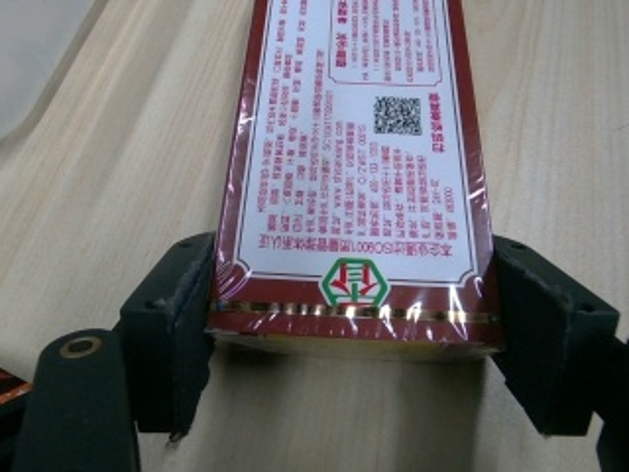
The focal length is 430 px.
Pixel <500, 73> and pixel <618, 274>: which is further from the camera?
pixel <500, 73>
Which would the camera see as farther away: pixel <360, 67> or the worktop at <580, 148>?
worktop at <580, 148>
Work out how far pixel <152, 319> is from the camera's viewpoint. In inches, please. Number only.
2.5
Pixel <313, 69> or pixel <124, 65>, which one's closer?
pixel <313, 69>
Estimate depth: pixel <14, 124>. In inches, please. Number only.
5.0
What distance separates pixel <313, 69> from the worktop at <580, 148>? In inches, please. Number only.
3.5
